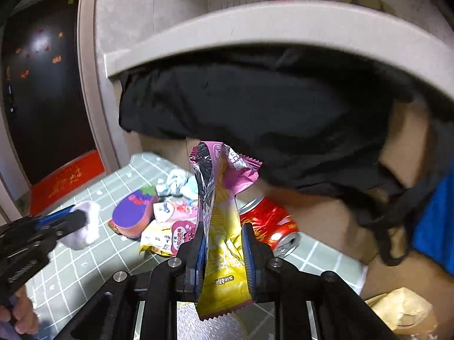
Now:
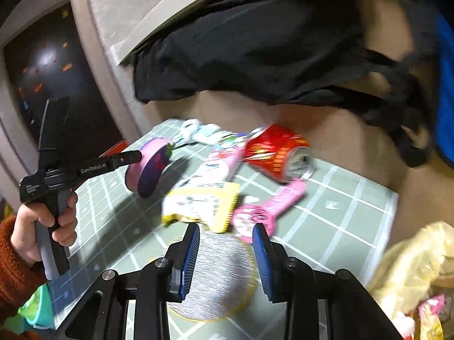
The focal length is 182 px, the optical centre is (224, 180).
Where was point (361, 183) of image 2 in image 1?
[338, 261]
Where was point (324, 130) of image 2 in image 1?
[314, 213]
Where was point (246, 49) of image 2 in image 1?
[262, 128]
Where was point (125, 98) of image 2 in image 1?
[107, 115]
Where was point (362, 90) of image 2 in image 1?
[360, 189]
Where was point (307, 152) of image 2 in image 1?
[295, 235]
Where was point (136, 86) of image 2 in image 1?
[122, 109]
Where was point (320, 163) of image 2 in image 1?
[304, 238]
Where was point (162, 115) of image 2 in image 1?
[144, 145]
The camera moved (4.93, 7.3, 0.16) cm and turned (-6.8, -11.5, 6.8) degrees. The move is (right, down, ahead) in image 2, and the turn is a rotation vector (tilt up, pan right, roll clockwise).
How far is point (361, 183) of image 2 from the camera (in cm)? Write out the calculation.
In image 1: (338, 261)
Lens distortion: too large to triangulate
Estimated depth ≈ 19.8 cm
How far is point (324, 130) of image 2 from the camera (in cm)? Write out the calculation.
In image 1: (314, 213)
Lens distortion: too large to triangulate
Estimated depth ≈ 22.1 cm
